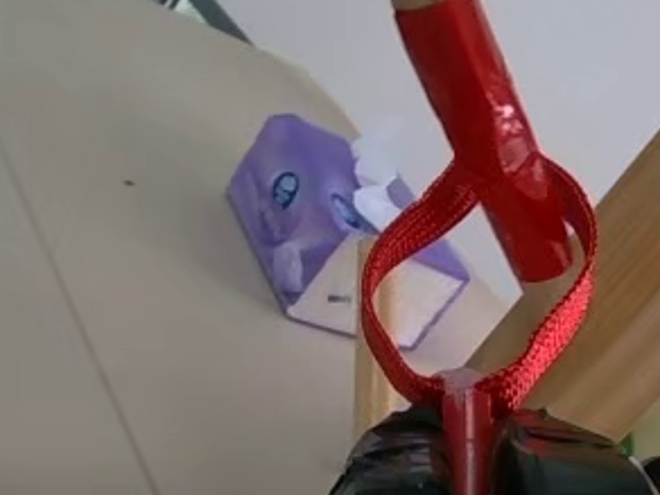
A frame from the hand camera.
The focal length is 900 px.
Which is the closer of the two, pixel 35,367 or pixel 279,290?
The nearer one is pixel 35,367.
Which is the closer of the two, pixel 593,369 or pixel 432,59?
The nearer one is pixel 432,59.
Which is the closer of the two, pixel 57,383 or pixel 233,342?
The nearer one is pixel 57,383.
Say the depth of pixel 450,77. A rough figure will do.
Estimated at 0.09 m.
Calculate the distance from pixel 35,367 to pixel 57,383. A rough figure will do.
They're about 0.01 m apart.
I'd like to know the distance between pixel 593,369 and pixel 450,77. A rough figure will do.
Looks like 0.06 m.
